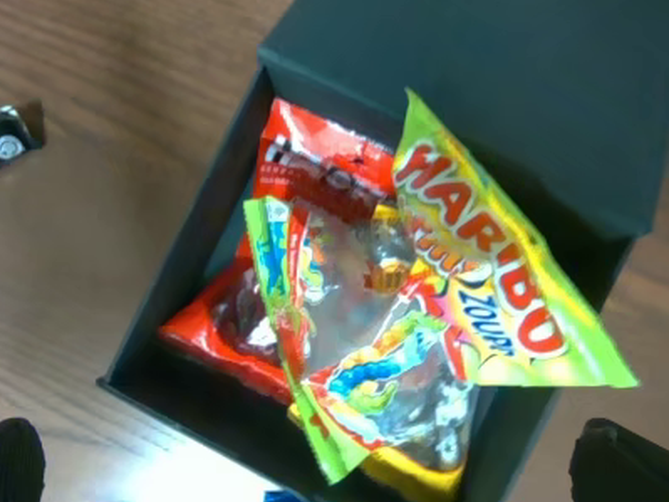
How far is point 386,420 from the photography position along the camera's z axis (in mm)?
258

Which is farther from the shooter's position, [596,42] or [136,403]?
[596,42]

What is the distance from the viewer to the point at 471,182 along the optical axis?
8.83 inches

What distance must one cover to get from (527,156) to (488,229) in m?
0.061

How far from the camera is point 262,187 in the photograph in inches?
12.07

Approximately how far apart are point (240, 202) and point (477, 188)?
0.161 metres

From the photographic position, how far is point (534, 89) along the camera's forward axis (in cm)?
27.1

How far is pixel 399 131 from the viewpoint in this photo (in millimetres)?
272

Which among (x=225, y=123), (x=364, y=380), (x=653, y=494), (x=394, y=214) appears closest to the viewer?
(x=653, y=494)

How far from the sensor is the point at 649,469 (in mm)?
77

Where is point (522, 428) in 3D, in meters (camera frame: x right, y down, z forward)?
(0.090, 0.085, 0.263)

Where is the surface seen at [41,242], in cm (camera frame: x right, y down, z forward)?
(-19.1, -0.5, 34.2)

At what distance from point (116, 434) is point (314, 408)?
0.155 m

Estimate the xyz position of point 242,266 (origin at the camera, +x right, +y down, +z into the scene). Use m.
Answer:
(-0.052, 0.009, 0.306)

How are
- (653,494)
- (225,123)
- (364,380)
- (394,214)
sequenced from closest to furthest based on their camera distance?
(653,494) < (364,380) < (394,214) < (225,123)

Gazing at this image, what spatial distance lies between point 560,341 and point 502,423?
96 millimetres

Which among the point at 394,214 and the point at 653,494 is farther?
the point at 394,214

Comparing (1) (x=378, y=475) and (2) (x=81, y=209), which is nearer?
(1) (x=378, y=475)

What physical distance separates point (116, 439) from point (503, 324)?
25.2cm

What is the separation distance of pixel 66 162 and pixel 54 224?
0.135ft

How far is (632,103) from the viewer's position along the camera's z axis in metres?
0.275

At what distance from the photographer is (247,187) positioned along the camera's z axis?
0.333 meters

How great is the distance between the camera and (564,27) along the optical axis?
287mm
